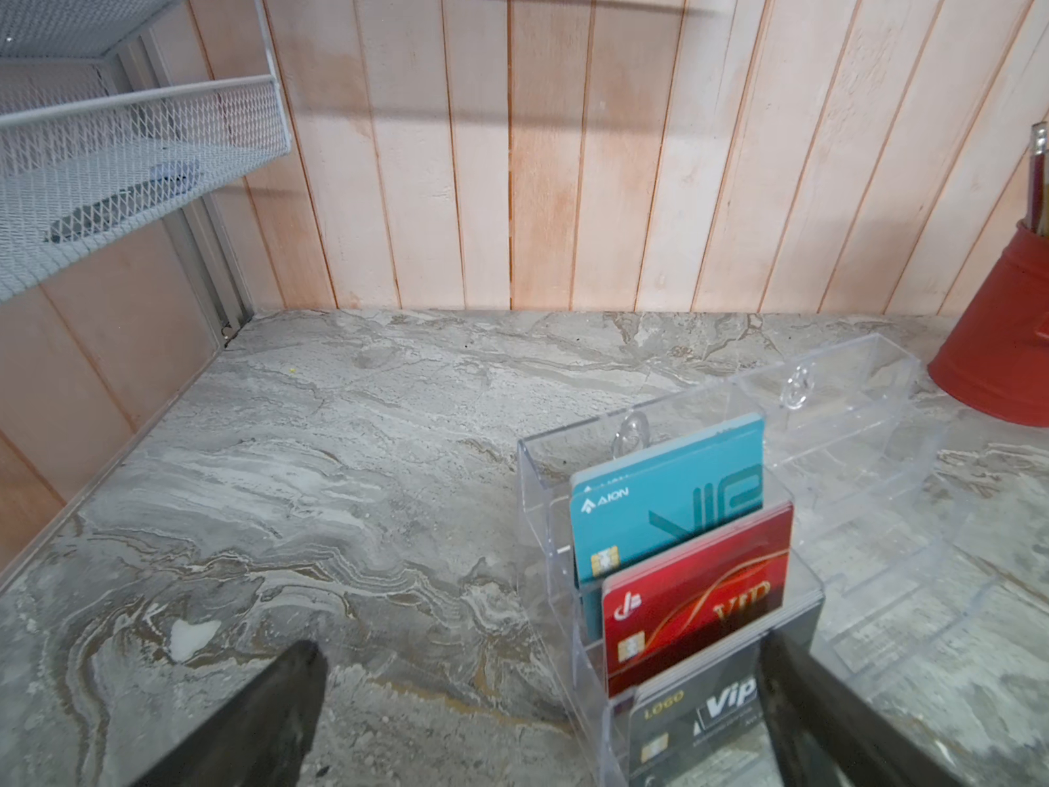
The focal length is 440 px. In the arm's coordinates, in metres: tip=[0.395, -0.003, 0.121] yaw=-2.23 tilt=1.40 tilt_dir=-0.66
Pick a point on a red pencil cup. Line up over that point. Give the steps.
Red pencil cup: at (1011, 332)
Where the gripper would land: below the image
Error right in the image ≈ 0.344 m
Error up in the image ≈ 0.235 m
Image right, in the arm's axes = (cos(yaw), sin(yaw)) = (cos(-2.23), sin(-2.23)) = (-0.612, -0.790)
Image up, in the arm's axes = (-sin(yaw), cos(yaw)) = (0.790, -0.612)
Move = error right × image right + error up × image up = 0.344 × (-0.612, -0.790) + 0.235 × (0.790, -0.612) = (-0.025, -0.416) m
Goal = tip + move = (0.395, -0.003) + (-0.025, -0.416) = (0.370, -0.419) m
Distance to move = √((-0.025)² + (-0.416)²) = 0.417 m
Lined up before moving (within 0.02 m)? 0.417 ≥ 0.02, so no
